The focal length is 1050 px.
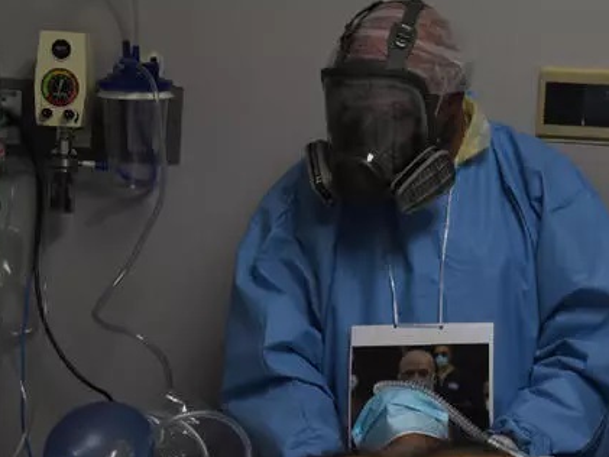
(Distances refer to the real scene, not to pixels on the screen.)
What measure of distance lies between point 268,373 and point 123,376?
59 centimetres

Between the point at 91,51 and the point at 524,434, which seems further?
the point at 91,51

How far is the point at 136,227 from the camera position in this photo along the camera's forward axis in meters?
2.48

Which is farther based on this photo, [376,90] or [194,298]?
[194,298]

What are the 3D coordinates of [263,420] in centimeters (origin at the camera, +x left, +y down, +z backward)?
(8, 37, -199)

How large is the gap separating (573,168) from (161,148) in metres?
0.92

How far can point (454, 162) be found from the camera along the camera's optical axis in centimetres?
214

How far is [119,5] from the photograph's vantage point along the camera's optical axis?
245 cm

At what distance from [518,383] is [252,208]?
766mm

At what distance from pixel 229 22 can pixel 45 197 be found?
1.94 feet

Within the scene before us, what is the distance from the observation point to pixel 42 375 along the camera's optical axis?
2.50 meters

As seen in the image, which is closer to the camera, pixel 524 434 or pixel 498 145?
pixel 524 434

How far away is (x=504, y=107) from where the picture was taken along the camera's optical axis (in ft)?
7.95

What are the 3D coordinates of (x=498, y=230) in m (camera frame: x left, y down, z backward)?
(-0.40, 0.00, -2.14)

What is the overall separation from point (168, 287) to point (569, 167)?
964 millimetres

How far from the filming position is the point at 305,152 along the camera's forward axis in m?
2.19

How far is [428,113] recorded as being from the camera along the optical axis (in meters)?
2.07

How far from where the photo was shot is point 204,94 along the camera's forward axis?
2.47 meters

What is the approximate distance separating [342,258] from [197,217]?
1.55 ft

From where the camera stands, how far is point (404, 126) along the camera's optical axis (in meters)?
2.06

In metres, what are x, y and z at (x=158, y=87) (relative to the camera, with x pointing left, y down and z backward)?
(0.32, -0.31, -2.35)
